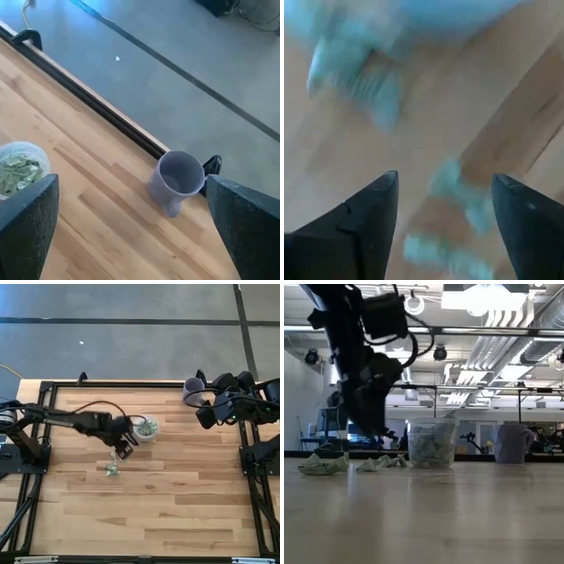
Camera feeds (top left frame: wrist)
The purple cup at (176,180): how far in front of the fingers, along the direction the hand points, in cm?
35.3
I'm aiming for the purple cup at (176,180): left or right from here?
right
